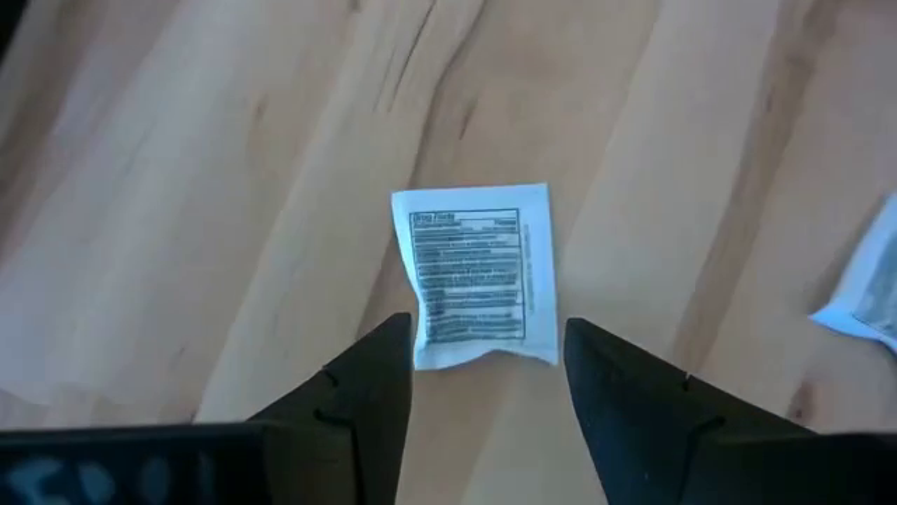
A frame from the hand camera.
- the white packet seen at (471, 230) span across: 4.5 centimeters
